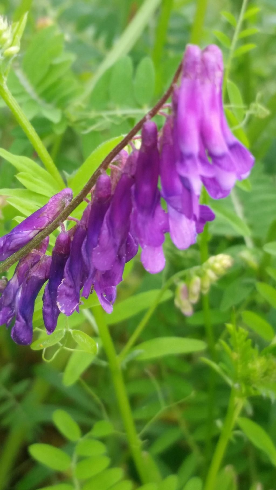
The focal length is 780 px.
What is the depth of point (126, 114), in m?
0.122
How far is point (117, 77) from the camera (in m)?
0.120
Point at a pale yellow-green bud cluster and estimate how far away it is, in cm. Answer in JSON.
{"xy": [200, 282], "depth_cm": 10.3}
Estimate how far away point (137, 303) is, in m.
0.108
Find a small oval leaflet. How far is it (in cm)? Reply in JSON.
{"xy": [168, 347], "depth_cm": 10.6}
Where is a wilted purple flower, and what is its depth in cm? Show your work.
Pixel: (148, 202)
Edge pixels: (147, 121), (151, 272)
Span in pixels = √((151 − 147)² + (272 − 121)²) = 151 px
Real span ≈ 1.5 cm
Distance = focal length × real span / span in pixels = 780 × 1.5 / 151 = 7.7 cm
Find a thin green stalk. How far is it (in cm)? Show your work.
Pixel: (209, 339)
Edge pixels: (203, 188), (207, 459)
Span in pixels = √((207 − 203)² + (459 − 188)²) = 271 px
Real span ≈ 3.9 cm
Distance = focal length × real span / span in pixels = 780 × 3.9 / 271 = 11.2 cm
